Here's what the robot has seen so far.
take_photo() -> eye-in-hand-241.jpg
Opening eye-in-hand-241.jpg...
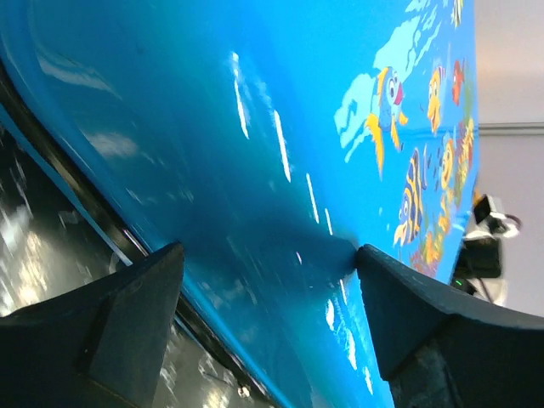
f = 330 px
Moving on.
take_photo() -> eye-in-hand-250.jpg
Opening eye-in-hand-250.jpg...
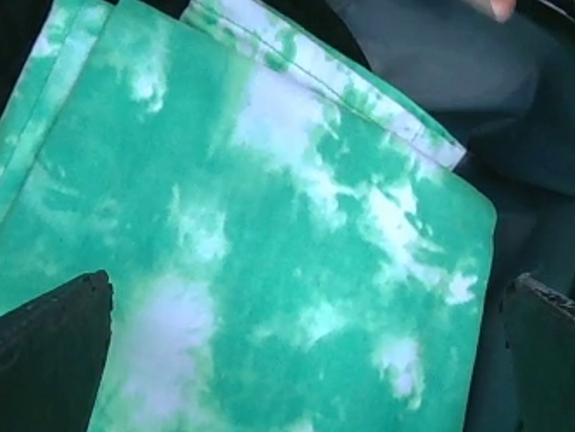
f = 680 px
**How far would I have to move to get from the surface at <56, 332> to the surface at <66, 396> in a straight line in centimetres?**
1.4 centimetres

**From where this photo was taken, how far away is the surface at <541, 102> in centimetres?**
31.8 centimetres

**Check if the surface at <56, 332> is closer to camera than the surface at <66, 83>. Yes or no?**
yes

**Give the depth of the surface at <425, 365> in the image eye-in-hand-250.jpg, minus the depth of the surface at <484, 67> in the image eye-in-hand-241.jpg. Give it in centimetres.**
-36.1 centimetres

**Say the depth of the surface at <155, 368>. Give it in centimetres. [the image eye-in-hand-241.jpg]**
11.3 centimetres

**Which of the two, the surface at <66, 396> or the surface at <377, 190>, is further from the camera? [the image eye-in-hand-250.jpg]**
the surface at <377, 190>

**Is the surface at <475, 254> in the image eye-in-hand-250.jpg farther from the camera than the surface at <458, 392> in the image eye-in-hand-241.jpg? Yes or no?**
yes

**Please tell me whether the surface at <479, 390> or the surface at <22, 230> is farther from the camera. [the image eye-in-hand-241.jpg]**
the surface at <22, 230>

